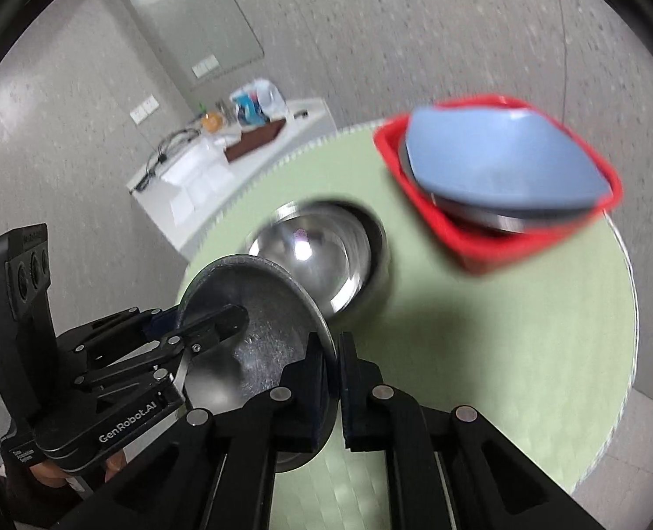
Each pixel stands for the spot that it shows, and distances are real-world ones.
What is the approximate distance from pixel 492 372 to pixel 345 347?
5.91 inches

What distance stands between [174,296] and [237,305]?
190.2 cm

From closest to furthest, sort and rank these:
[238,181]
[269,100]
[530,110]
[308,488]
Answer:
1. [308,488]
2. [530,110]
3. [238,181]
4. [269,100]

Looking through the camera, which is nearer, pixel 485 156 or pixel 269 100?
pixel 485 156

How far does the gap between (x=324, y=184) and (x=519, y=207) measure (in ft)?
0.92

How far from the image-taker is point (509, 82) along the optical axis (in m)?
0.34

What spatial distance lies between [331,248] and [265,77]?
861 millimetres

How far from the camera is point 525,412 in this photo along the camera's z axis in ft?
0.46

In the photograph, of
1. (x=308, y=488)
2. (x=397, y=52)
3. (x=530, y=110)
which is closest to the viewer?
(x=308, y=488)

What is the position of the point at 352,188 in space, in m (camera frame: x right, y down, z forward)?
(0.034, -0.102, 0.350)

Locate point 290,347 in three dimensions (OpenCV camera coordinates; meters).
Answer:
(-0.019, 0.042, 0.134)

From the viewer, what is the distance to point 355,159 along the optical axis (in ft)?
1.28

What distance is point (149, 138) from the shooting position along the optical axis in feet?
3.94

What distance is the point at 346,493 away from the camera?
154 millimetres

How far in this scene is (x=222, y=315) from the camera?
0.13 meters

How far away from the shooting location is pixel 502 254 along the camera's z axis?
14.6cm

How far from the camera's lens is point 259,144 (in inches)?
28.85

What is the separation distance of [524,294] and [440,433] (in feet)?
0.64

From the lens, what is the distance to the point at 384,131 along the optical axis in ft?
0.88

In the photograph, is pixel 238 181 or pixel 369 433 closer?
pixel 369 433

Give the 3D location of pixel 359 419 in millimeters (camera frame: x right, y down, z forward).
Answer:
(10, 45, 68)

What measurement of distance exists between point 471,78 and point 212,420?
636 mm

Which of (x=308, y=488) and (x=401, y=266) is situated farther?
(x=401, y=266)
